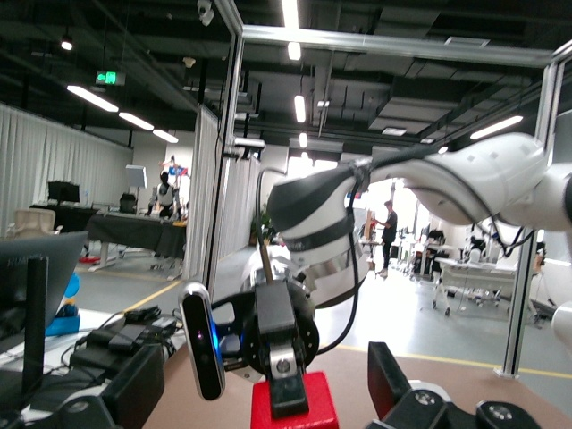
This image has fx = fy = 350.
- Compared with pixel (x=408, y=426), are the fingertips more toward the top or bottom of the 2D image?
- top
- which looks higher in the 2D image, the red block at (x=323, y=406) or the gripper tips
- the gripper tips
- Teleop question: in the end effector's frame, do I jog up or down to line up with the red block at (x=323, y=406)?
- down
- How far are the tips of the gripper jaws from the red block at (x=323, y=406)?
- 8.0 cm
